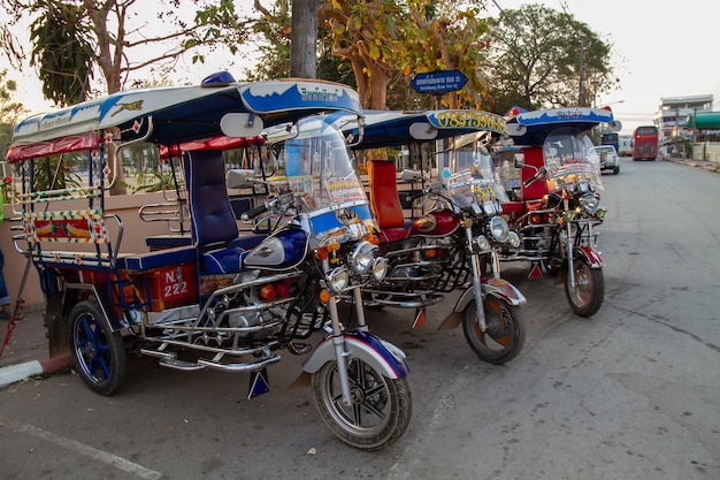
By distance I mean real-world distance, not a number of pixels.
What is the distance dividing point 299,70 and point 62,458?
4.82 metres

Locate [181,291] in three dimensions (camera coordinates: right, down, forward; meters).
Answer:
(-1.42, 0.41, 4.23)

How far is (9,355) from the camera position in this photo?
526 centimetres

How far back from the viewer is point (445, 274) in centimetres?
531

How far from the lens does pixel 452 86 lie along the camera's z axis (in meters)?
6.76

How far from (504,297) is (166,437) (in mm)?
2762

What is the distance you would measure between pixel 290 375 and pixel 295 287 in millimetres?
1110

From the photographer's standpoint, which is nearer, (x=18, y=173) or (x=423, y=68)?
(x=18, y=173)

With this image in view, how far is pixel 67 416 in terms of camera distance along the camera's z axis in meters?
4.04

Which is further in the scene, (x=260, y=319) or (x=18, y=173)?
(x=18, y=173)

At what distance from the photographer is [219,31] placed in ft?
28.1

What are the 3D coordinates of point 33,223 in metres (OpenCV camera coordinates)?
(-2.80, -0.14, 4.59)

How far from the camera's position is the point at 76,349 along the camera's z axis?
459 cm

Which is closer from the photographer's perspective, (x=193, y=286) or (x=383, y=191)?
(x=193, y=286)

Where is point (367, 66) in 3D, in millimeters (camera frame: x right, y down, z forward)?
(160, -3711, 11398)

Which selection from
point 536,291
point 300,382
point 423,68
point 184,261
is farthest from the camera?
point 423,68

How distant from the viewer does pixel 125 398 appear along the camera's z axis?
429 cm

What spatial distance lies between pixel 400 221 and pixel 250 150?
187 centimetres

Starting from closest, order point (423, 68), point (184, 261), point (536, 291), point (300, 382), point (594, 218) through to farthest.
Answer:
point (300, 382)
point (184, 261)
point (594, 218)
point (536, 291)
point (423, 68)

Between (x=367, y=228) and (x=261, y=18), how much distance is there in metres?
7.16

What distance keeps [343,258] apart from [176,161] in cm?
280

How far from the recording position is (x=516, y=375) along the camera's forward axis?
4367 millimetres

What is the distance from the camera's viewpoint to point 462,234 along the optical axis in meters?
4.89
